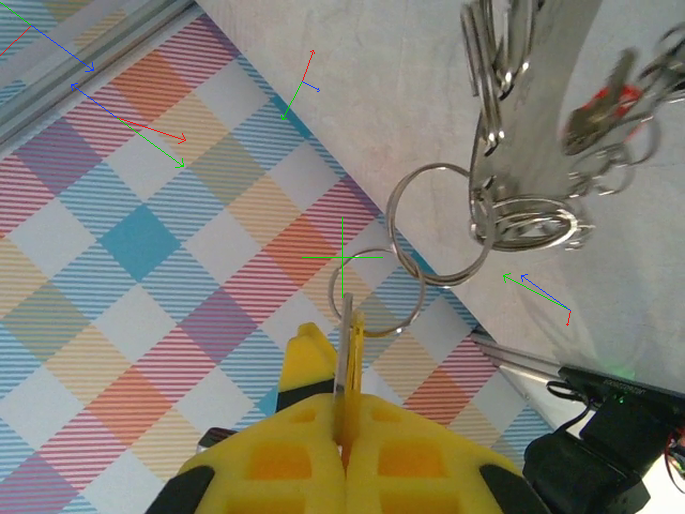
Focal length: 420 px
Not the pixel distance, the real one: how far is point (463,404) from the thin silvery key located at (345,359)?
0.711 m.
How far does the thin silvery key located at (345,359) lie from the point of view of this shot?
0.089 m.
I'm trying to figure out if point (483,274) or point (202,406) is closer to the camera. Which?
Point (483,274).
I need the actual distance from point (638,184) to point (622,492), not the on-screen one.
0.291 m.
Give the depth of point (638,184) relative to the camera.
0.250 m.
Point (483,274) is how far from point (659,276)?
0.223 m.
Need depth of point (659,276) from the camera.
0.288 m.
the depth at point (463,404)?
0.726 m.
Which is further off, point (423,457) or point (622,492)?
Point (622,492).
